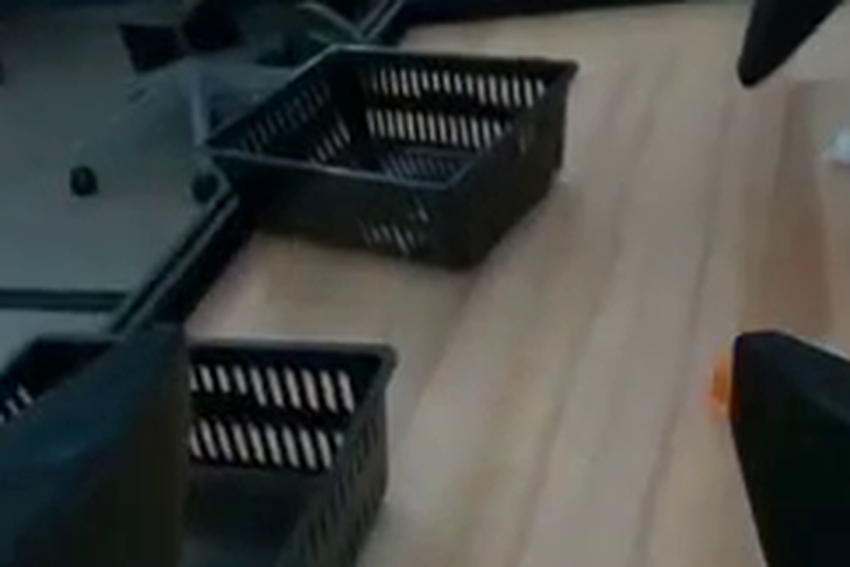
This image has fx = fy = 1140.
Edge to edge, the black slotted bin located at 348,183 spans 16.8 cm.
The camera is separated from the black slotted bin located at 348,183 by 49.1 cm.
